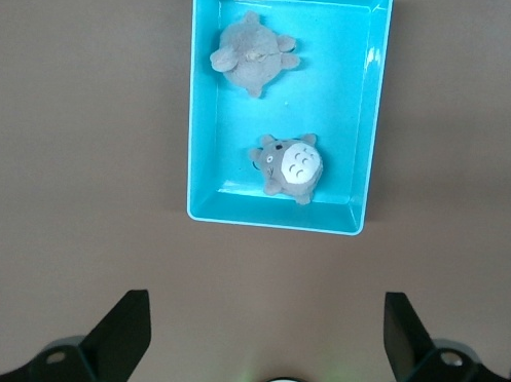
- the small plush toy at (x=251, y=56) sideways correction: left by 4.6 centimeters
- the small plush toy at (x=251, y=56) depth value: 54.7 centimeters
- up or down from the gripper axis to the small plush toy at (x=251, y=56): up
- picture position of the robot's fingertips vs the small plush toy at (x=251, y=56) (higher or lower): lower
